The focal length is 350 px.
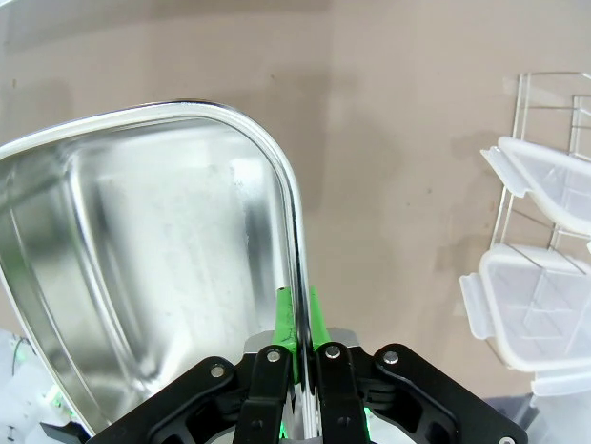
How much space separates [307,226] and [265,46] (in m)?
0.188

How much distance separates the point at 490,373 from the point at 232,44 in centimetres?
52.8

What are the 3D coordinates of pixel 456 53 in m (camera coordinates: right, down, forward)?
(0.163, -0.172, 0.298)

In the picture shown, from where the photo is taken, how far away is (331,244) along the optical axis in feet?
1.194

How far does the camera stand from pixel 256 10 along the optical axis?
0.979 feet

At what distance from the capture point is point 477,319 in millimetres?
256

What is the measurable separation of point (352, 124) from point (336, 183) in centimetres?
6.1

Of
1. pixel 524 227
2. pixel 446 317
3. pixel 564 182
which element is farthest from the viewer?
pixel 446 317

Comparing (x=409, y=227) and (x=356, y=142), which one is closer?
(x=356, y=142)

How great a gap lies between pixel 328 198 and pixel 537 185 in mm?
201

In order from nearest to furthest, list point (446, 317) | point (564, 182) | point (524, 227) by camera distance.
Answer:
point (564, 182), point (524, 227), point (446, 317)

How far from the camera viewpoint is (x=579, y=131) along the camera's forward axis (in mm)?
304

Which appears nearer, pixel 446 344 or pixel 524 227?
pixel 524 227

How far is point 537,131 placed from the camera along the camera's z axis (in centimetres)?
31.2

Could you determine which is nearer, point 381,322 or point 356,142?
point 356,142

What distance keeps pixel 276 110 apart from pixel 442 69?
0.173 metres

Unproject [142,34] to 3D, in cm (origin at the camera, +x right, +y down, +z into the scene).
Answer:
(-16.3, -20.0, 30.8)

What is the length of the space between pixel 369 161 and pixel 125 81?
27.3cm

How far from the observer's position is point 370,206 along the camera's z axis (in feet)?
1.147

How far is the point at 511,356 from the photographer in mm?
227

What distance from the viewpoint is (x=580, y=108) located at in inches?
11.66

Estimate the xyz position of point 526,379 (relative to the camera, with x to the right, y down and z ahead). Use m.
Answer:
(0.357, 0.240, 0.411)

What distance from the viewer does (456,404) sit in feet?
0.250
